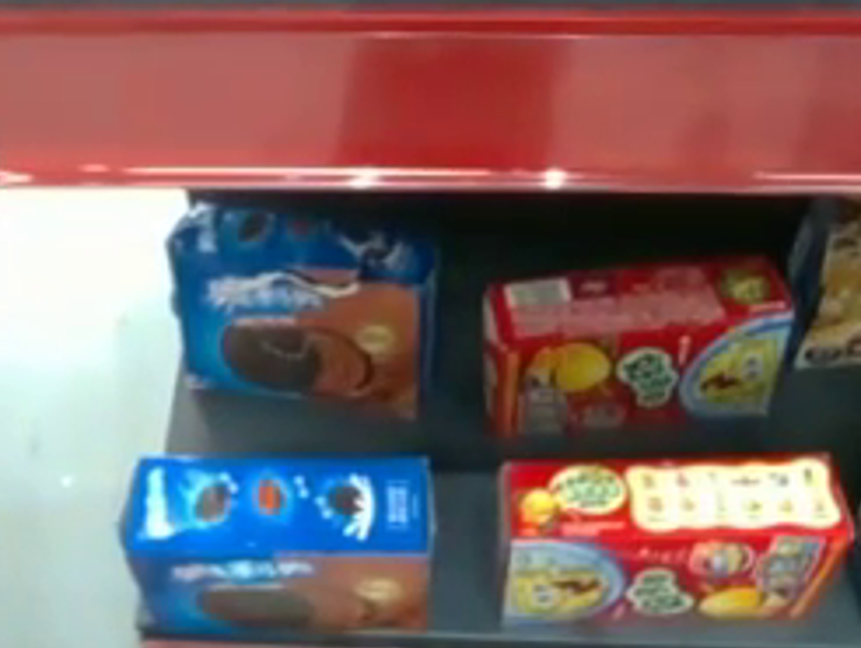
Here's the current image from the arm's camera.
Prompt: Roughly how long would you say the orange box located at <680, 537> is? A rough figure will do. Spell it out.
Response: Five inches.

